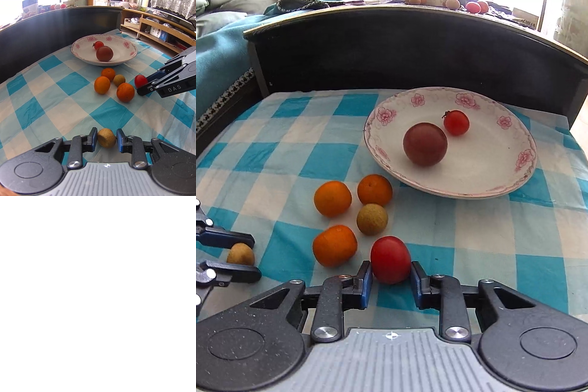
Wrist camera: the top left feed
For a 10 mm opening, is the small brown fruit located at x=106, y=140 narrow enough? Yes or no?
no
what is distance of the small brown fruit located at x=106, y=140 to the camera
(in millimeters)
139
